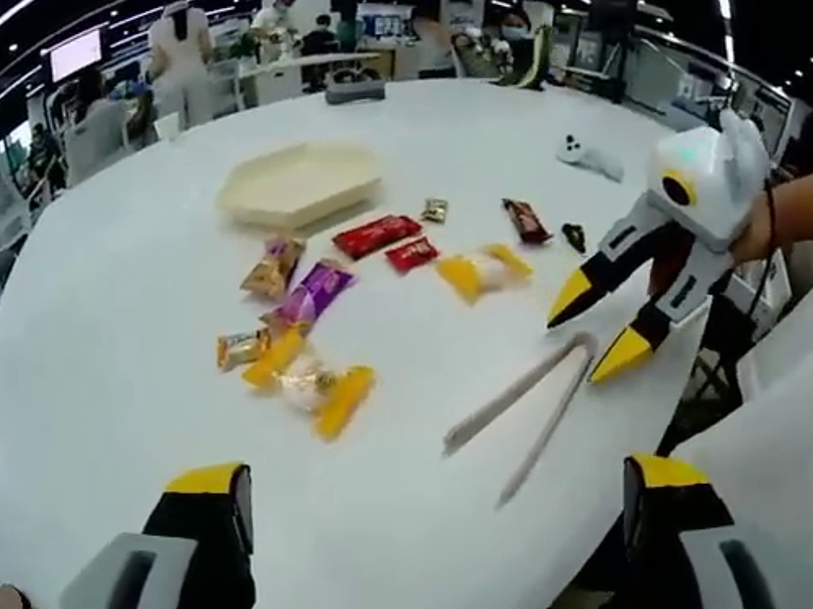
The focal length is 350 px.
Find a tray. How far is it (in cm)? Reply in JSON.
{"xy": [289, 188], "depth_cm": 40.4}
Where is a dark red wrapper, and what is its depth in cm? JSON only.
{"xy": [359, 241], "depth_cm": 31.1}
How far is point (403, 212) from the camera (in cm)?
37.6
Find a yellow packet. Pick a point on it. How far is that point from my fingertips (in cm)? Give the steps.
Where the fingertips would meet: pixel (424, 437), depth ≈ 12.4 cm
Yellow packet: pixel (481, 271), depth ≈ 28.2 cm
Ahead = object depth − fingertip depth = 28.2 − 12.4 = 15.8 cm
Right of the fingertips ≈ 4.4 cm
Down from the fingertips ≈ -7.8 cm
Distance = √(ahead² + right² + down²) = √(15.8² + 4.4² + (-7.8)²) = 18.2 cm
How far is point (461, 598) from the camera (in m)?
0.128
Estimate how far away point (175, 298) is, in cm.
26.1
